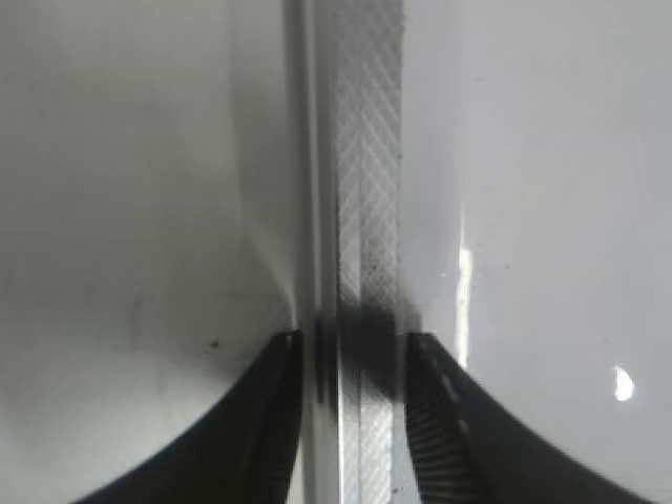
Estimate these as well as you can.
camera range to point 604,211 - 5.3 inches
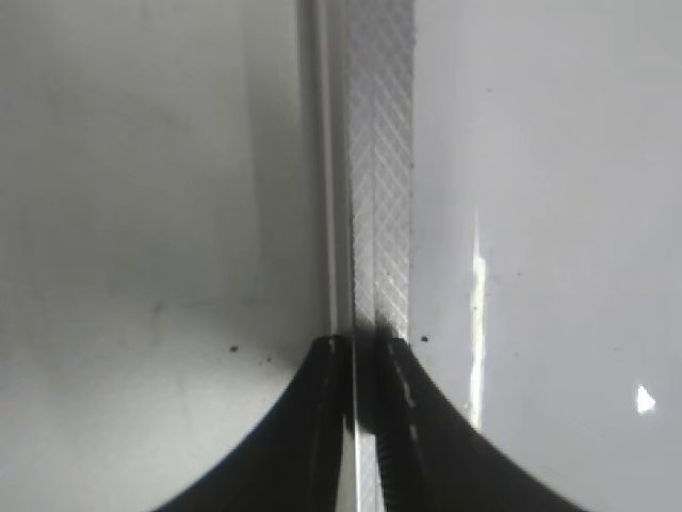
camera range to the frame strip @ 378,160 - 4.1 inches
